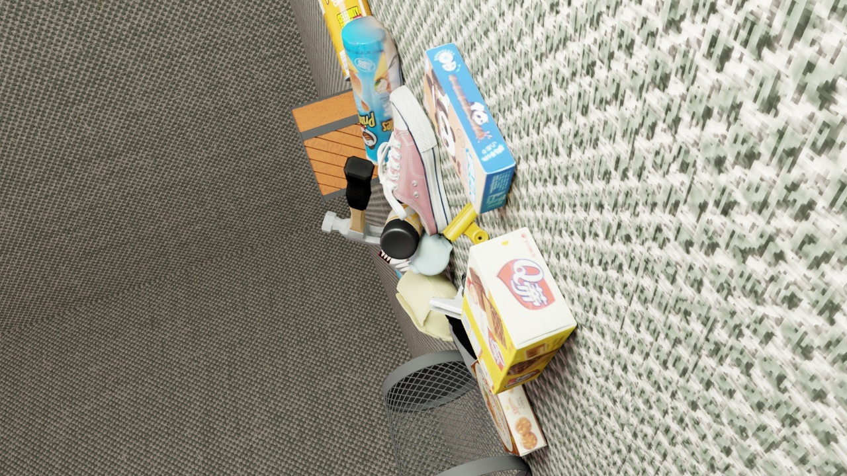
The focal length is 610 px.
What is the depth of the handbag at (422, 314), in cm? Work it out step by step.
Opposite edges: (441, 274), (441, 340)
Physical size parallel to the image plane ≈ 11.4 cm
Size in the image = 340 - 274 = 66 px
Depth = focal length × physical size / size in the image = 610 × 11.4 / 66 = 105.4 cm
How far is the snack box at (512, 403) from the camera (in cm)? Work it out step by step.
Opposite edges: (477, 362), (517, 454)
Physical size parallel to the image plane ≈ 14.8 cm
Size in the image = √((517 - 477)² + (454 - 362)²) = 100 px
Depth = focal length × physical size / size in the image = 610 × 14.8 / 100 = 90.3 cm
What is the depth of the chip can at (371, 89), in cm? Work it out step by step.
Opposite edges: (348, 22), (376, 161)
Physical size parallel to the image plane ≈ 21.4 cm
Size in the image = √((376 - 348)² + (161 - 22)²) = 142 px
Depth = focal length × physical size / size in the image = 610 × 21.4 / 142 = 91.9 cm
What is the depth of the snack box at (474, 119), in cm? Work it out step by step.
Opposite edges: (426, 50), (504, 204)
Physical size parallel to the image plane ≈ 17.3 cm
Size in the image = √((504 - 426)² + (204 - 50)²) = 173 px
Depth = focal length × physical size / size in the image = 610 × 17.3 / 173 = 61.0 cm
